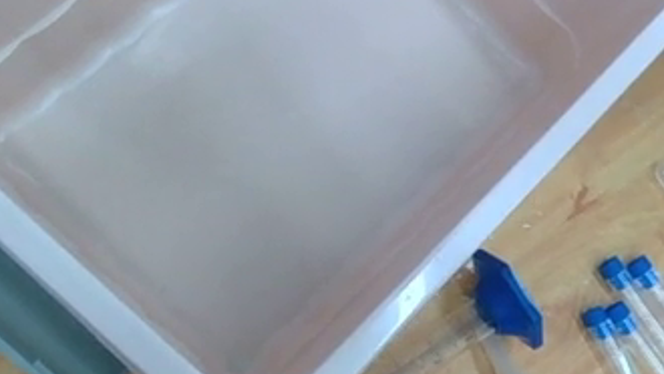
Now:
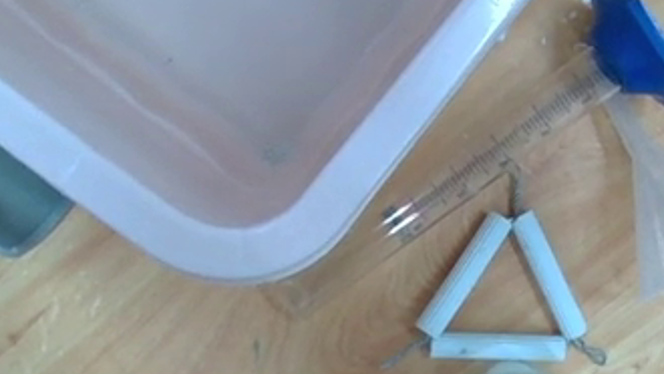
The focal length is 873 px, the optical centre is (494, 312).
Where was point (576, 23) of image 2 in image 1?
[461, 282]
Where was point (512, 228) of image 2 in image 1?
out of view
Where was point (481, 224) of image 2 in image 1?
out of view
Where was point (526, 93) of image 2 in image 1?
[422, 332]
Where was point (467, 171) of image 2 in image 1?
out of view
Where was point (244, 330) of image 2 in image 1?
out of view
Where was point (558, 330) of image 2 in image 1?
out of view
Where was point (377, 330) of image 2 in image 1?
out of view
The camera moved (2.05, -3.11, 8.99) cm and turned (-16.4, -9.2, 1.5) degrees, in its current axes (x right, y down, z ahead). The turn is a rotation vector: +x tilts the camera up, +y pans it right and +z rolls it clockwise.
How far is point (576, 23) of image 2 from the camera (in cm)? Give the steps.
In image 1: (461, 282)
Lens distortion: small
Corrected for the turn = (461, 282) rotated by (16.4, 9.2, -1.5) degrees = (600, 19)
Parallax in x = 600 - 576 = 24 px
Pixels from centre = 600 - 494 = 106 px
Depth = (focal length · move right - pixels from centre · move ahead) / parallax = (873 · 2.05 - 106 · 8.99) / 24 = (1789.65 - 952.94) / 24 = 836.71 / 24 = 34.9 cm
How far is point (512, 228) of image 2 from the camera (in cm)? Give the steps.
In image 1: out of view, so can't triangulate
Depth by eye ≈ 34.7 cm
